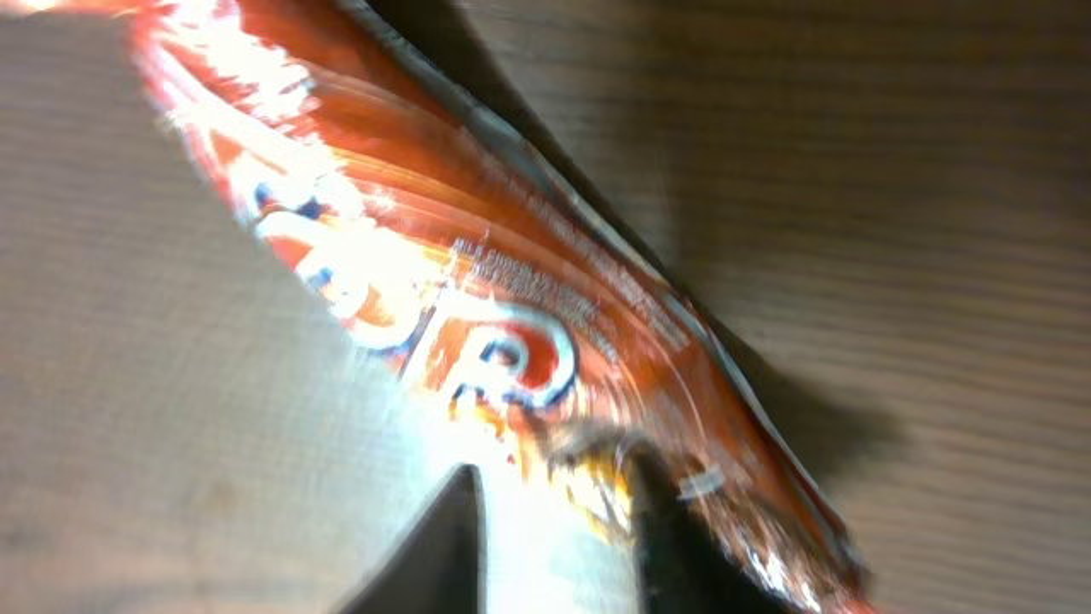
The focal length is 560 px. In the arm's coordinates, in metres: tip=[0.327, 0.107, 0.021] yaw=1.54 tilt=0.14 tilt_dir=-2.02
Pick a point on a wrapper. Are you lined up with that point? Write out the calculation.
Wrapper: at (512, 324)
Going straight down, the gripper lands at: (553, 434)
Offset right in the picture ≈ -0.008 m
Offset up in the picture ≈ 0.024 m
Picture right, in the arm's axes = (cos(yaw), sin(yaw)) = (cos(1.54), sin(1.54)) = (0.031, 1.000)
Picture up, in the arm's axes = (-sin(yaw), cos(yaw)) = (-1.000, 0.031)
Move = offset right × picture right + offset up × picture up = -0.008 × (0.031, 1.000) + 0.024 × (-1.000, 0.031) = (-0.024, -0.007) m
New position = tip + move = (0.327, 0.107) + (-0.024, -0.007) = (0.303, 0.100) m
Length of the move = √((-0.024)² + (-0.007)²) = 0.025 m
Lined up (within 0.02 m)? 0.025 ≥ 0.02, so no
